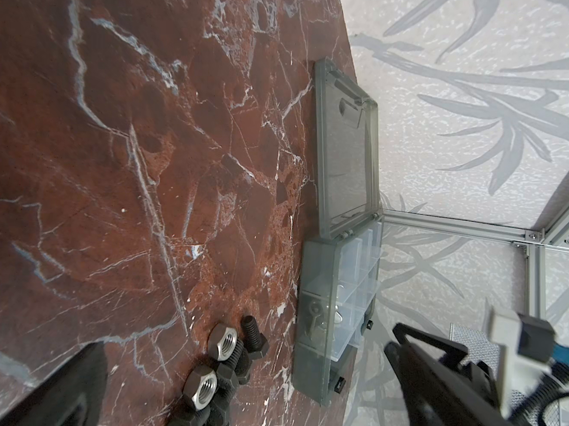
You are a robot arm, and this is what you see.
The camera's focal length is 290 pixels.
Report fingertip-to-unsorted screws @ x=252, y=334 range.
18.3 cm
